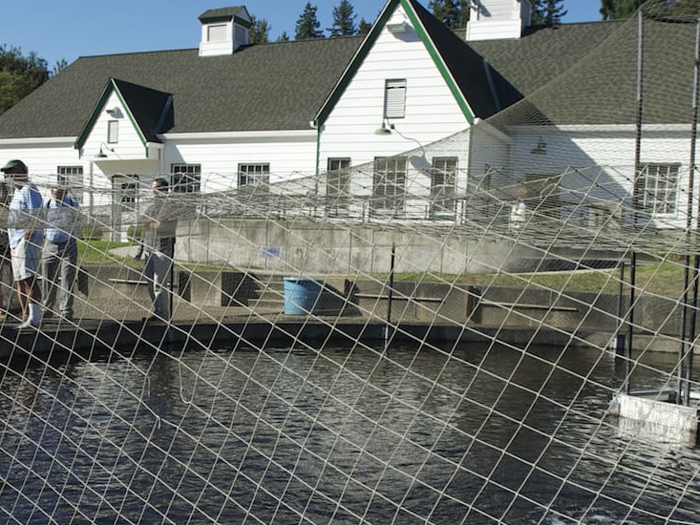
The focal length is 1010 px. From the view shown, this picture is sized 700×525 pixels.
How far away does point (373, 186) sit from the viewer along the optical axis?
2434cm

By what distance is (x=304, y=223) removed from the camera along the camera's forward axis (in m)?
4.96

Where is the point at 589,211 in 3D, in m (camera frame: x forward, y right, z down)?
(7.59, 1.73, -0.34)

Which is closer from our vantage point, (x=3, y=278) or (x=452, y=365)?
(x=3, y=278)

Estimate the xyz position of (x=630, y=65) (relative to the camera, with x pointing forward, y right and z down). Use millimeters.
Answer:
(28051, 7322, -5044)

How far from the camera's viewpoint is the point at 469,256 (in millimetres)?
14147

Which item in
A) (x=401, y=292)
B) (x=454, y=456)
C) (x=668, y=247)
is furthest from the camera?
(x=401, y=292)

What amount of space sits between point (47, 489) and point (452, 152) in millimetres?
22435

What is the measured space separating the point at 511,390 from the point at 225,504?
6049mm

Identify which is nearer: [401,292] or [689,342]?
[689,342]

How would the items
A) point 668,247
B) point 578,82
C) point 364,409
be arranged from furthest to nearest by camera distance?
point 578,82, point 364,409, point 668,247

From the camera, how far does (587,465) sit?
832cm

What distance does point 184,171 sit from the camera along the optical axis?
34113 millimetres

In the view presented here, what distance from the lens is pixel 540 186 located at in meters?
20.1

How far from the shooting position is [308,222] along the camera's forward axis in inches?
187

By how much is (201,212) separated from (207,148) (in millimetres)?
29082

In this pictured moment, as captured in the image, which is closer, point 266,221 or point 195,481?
point 266,221

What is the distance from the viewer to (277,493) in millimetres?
6648

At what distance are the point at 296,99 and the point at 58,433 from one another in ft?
87.3

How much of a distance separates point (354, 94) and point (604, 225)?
24705mm

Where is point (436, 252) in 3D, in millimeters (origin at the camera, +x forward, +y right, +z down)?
(15552, 1293, -108)

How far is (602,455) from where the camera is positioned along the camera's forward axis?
8.37 meters

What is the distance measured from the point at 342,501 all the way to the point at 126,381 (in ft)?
15.8
